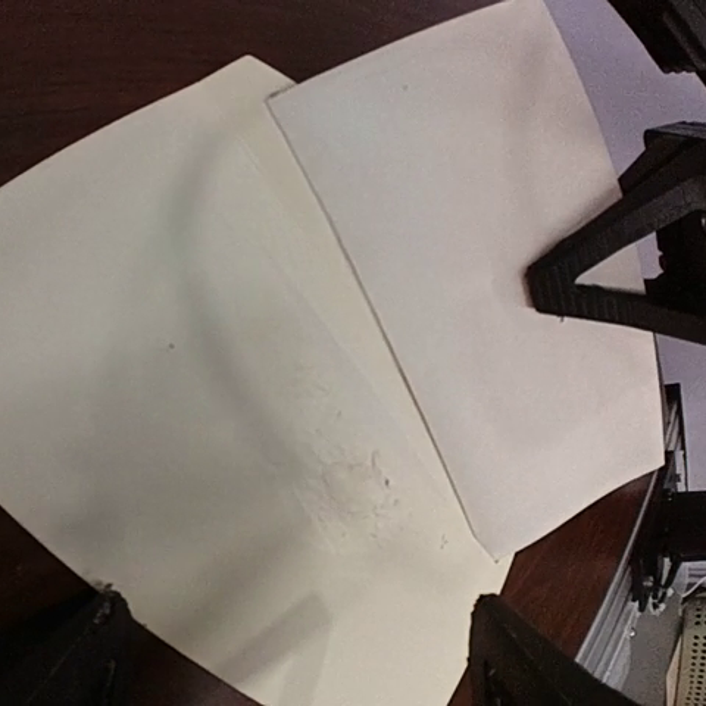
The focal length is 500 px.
need to line the fingers up with the sheet near (x=450, y=150), which way, left or right?
right
What's the remaining forward stroke to the sheet near (x=450, y=150)? I need it in cm. Just the number.
9
up or down, end-effector frame, gripper line to the sheet near (x=450, y=150), how far
I need it in cm. Just the number. Positive means down.
-9
